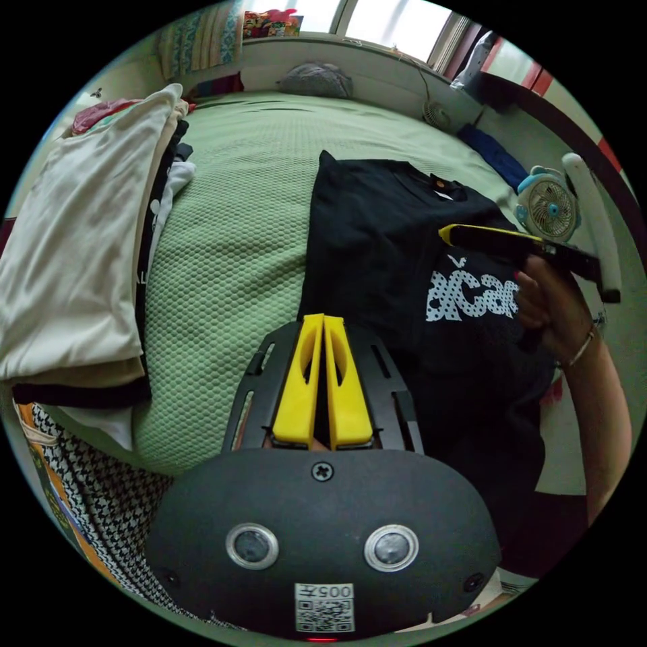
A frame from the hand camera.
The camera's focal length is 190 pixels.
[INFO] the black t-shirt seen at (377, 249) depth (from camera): 0.265 m
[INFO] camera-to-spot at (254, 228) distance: 0.243 m
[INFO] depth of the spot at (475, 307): 0.285 m
